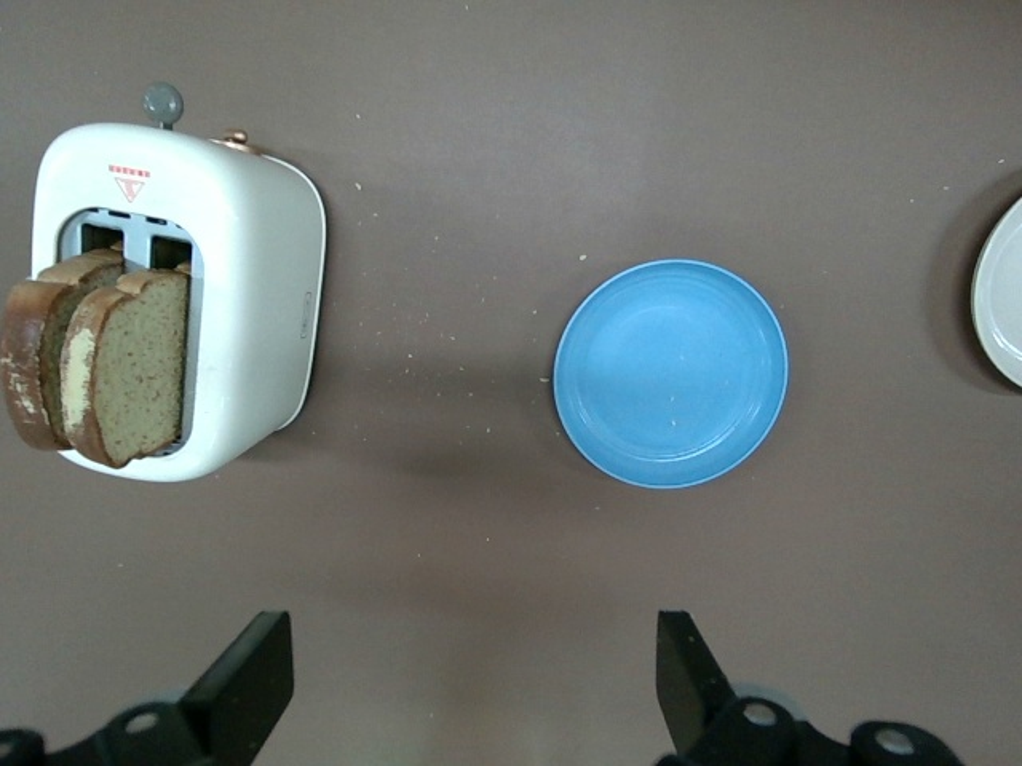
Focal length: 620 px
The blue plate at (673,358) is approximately 0.197 meters in width.
